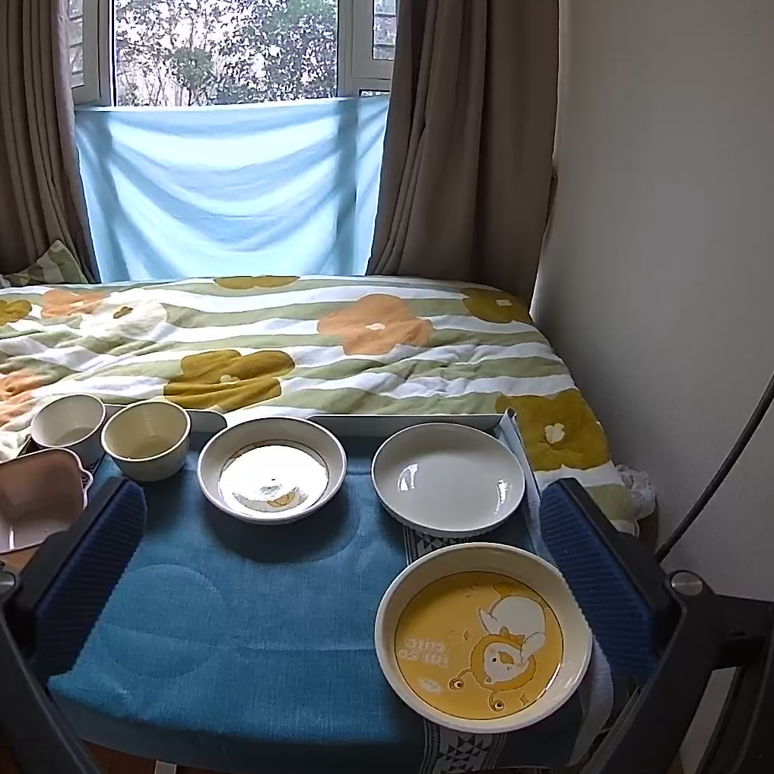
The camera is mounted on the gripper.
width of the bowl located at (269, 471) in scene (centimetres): 17.6
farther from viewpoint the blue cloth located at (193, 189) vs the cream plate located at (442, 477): blue cloth
